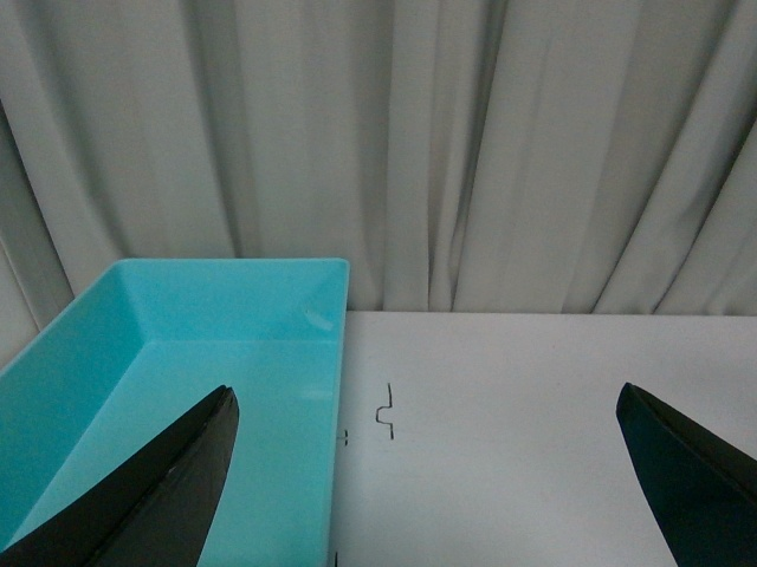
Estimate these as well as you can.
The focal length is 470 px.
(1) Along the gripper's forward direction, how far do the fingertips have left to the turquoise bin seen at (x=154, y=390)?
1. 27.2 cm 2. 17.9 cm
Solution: 1. 27.2 cm
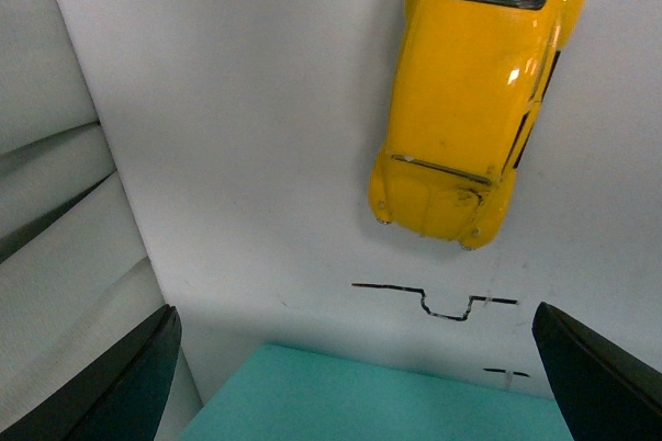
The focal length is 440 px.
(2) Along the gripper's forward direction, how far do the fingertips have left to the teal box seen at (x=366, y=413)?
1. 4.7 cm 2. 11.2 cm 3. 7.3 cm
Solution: 1. 4.7 cm
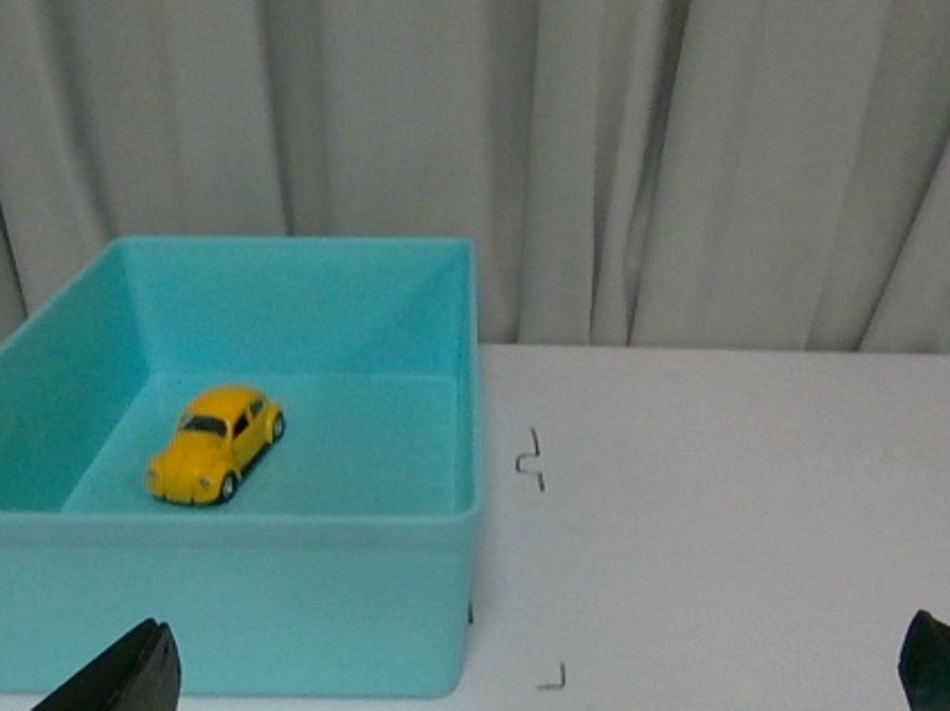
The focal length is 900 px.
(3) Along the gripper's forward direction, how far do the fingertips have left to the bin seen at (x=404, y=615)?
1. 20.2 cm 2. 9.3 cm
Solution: 1. 20.2 cm
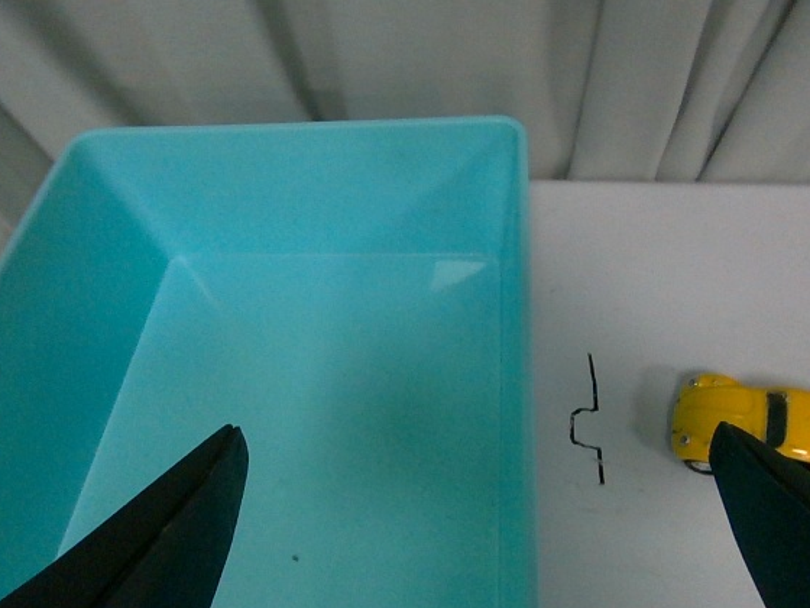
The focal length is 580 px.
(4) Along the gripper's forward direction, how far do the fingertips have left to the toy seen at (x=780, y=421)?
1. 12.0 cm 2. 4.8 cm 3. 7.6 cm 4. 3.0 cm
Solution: 1. 12.0 cm
